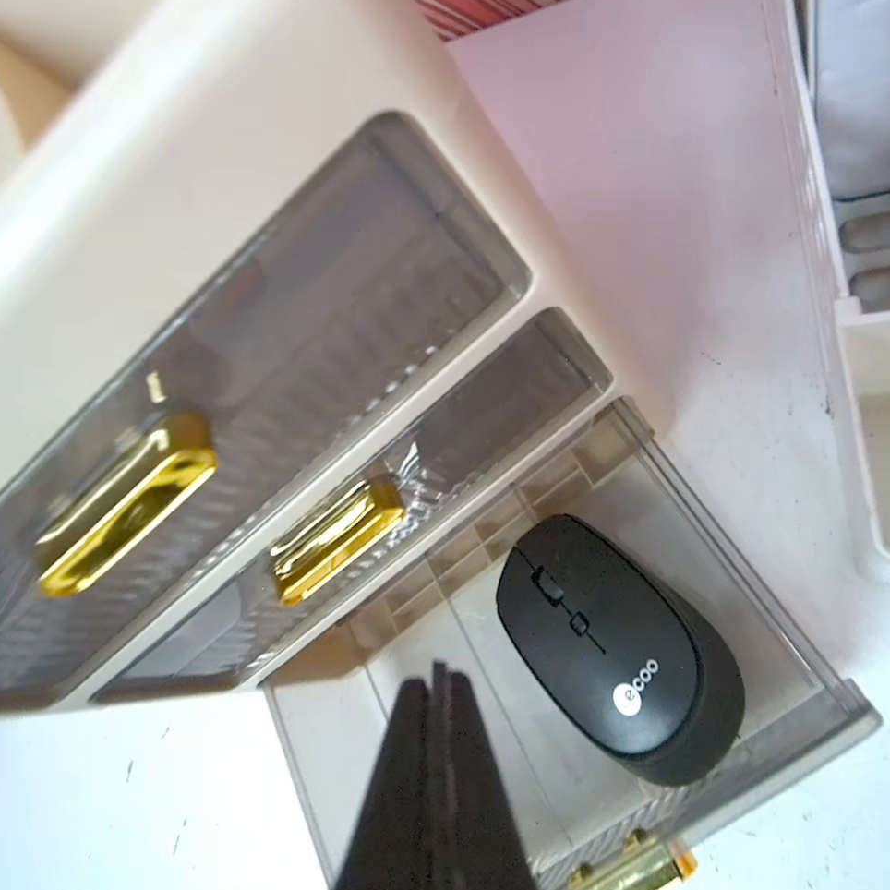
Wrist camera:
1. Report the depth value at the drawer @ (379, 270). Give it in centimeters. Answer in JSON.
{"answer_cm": 13.0}
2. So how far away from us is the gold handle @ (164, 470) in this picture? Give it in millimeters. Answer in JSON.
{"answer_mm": 133}
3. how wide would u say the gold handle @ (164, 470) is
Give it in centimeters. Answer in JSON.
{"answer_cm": 1.5}
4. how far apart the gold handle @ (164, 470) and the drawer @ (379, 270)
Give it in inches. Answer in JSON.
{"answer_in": 2.4}
